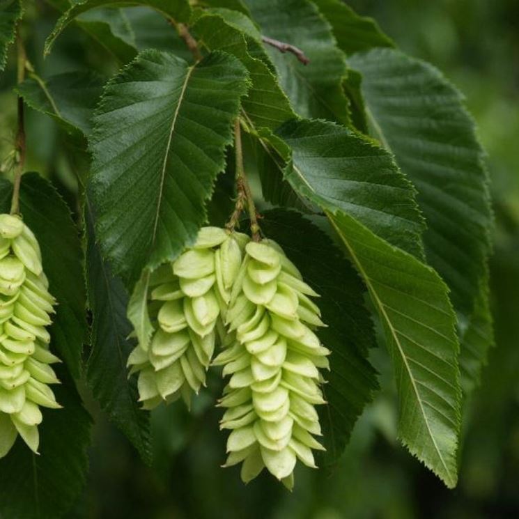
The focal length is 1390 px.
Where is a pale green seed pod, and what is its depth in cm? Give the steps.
Position in the image: (272, 367)
Opposite edges: (269, 242), (278, 478)
Size in the image = sqrt((278 - 269)^2 + (478 - 242)^2) = 236 px
Real size: about 4.9 cm
Depth = focal length * real size / size in the image = 1390 * 4.9 / 236 = 28.9 cm
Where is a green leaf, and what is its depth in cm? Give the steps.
Position in the image: (392, 299)
Opposite edges: (306, 121), (456, 478)
Size in the image = sqrt((456 - 306)^2 + (478 - 121)^2) = 387 px
Real size: about 8.4 cm
Depth = focal length * real size / size in the image = 1390 * 8.4 / 387 = 30.2 cm
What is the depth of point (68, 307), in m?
0.318
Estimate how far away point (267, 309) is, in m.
0.289
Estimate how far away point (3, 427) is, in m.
0.299
